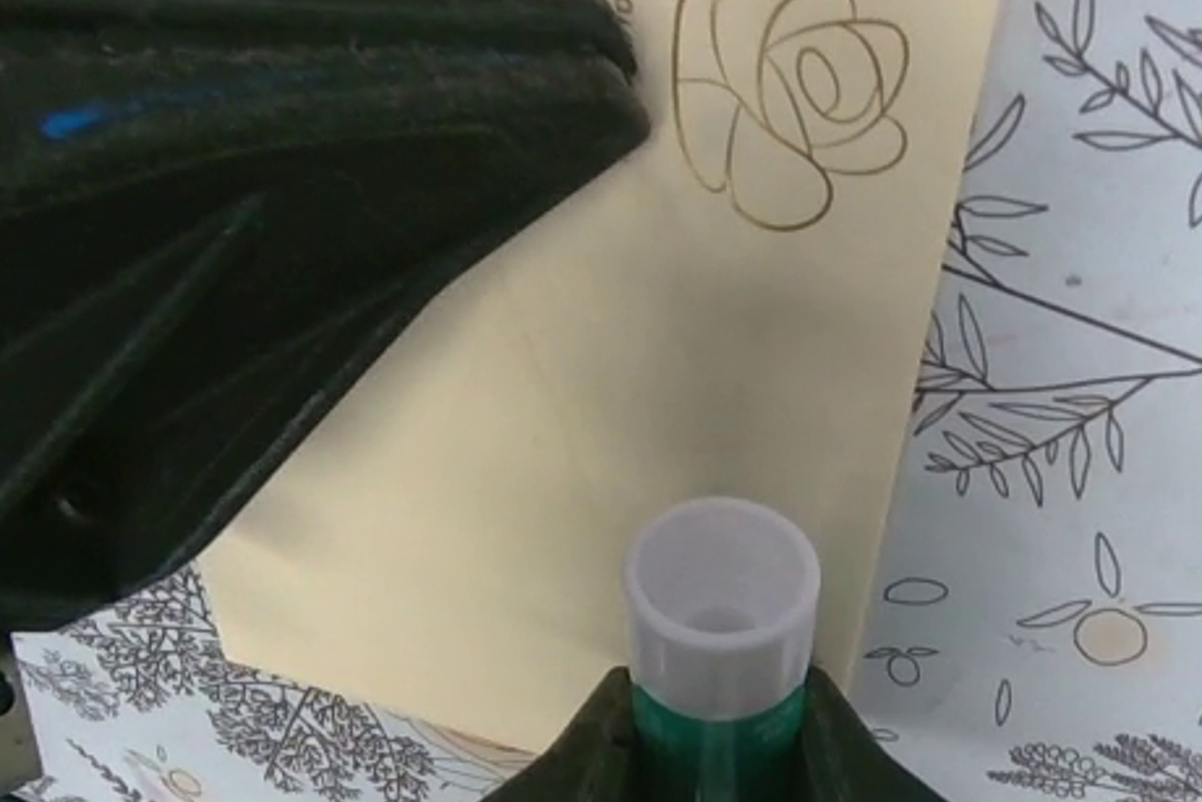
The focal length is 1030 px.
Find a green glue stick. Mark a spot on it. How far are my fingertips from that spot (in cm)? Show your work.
Where the fingertips would meet: pixel (723, 689), depth ≈ 14.9 cm
Green glue stick: pixel (722, 573), depth ≈ 10.3 cm
Forward = object depth - fingertip depth = 10.3 - 14.9 = -4.6 cm
Right of the fingertips ≈ 0.0 cm
Down from the fingertips ≈ -1.8 cm
Straight-line distance = √(forward² + right² + down²) = √((-4.6)² + 0.0² + (-1.8)²) = 4.9 cm
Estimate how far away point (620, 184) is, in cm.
11.4
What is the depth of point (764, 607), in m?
0.102
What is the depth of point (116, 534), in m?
0.113
